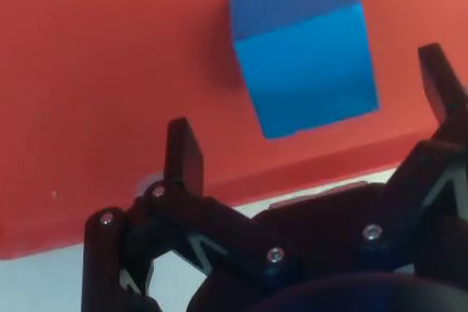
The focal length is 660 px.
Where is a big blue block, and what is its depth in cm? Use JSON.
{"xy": [299, 25], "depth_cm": 23.8}
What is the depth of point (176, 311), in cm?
43.8
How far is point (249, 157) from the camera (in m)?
0.355
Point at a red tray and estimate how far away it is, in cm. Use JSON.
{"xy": [35, 43], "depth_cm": 30.7}
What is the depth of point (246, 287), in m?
0.142
